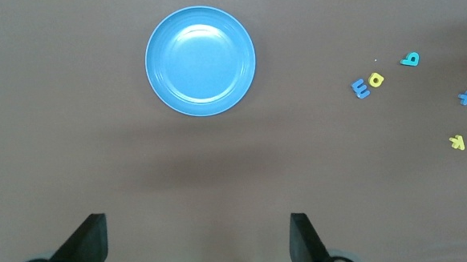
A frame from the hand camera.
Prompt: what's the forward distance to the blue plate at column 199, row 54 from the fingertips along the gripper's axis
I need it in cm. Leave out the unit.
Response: 42.0

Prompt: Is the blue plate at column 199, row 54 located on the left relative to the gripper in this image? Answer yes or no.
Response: Yes

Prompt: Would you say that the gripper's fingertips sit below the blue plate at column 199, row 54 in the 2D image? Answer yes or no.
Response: Yes

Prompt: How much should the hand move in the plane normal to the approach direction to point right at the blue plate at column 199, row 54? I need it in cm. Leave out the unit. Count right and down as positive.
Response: [-2.7, -11.4]

